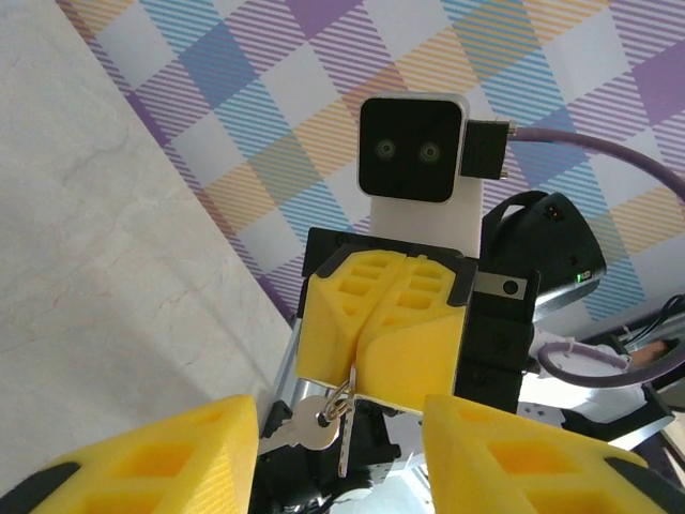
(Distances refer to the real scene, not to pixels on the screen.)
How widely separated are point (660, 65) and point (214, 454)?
731 mm

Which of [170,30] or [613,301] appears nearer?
[170,30]

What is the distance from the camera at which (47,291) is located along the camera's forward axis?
1.120 ft

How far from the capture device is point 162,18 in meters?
0.598

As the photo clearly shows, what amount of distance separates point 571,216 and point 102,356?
371 mm

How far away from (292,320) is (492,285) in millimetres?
577

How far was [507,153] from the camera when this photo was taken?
0.621m

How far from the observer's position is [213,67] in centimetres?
61.6

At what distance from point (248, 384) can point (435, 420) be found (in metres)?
0.474

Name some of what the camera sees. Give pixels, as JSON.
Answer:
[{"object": "key", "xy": [311, 425]}]

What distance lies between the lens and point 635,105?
1.902 ft

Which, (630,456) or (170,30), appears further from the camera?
(170,30)

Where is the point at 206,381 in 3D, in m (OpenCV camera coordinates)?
(-0.142, 0.134, 0.455)

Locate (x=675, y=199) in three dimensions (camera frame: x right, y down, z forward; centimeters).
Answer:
(50.8, -8.8, 62.2)

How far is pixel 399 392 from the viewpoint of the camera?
0.110 meters

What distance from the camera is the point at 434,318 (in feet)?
0.379

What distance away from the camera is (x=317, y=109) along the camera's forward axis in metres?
0.624

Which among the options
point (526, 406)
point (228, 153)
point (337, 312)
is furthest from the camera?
point (228, 153)
